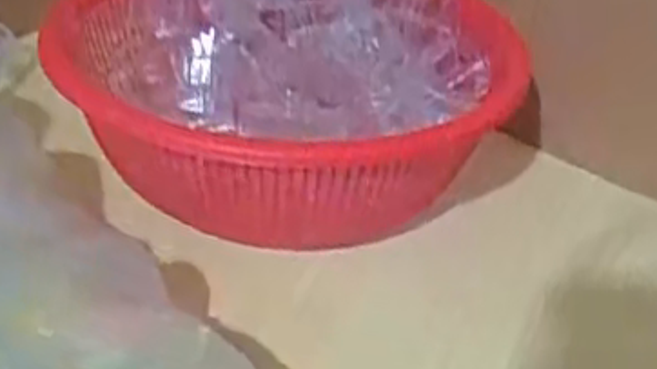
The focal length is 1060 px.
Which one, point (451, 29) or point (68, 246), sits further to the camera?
point (451, 29)

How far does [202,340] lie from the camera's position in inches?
16.84

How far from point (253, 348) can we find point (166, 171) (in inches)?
3.82

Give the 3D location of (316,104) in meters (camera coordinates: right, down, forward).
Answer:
(-0.007, -0.046, 0.617)

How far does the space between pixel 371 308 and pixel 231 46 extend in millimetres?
180

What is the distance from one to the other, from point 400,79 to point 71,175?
0.191m

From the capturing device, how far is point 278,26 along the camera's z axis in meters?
0.642

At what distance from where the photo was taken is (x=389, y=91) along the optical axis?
0.595 metres

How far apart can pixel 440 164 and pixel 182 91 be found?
7.43 inches

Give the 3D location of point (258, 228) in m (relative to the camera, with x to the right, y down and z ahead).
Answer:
(-0.037, 0.023, 0.561)

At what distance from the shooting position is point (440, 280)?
59.4 cm

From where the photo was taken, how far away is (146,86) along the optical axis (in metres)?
0.642

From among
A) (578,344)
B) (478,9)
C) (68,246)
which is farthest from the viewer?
(478,9)

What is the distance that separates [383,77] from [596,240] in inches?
5.95

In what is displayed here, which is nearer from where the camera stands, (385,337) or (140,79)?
(385,337)

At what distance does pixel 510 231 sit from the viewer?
0.602 m

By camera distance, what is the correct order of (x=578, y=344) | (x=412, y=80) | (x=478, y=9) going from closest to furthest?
1. (x=578, y=344)
2. (x=412, y=80)
3. (x=478, y=9)

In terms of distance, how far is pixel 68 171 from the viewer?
1.978 feet

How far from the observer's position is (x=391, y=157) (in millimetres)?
499

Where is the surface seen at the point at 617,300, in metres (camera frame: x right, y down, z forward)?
(0.151, 0.061, 0.545)

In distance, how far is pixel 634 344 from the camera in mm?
536

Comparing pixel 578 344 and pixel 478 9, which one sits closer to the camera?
pixel 578 344

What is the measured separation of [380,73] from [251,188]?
12.0 centimetres
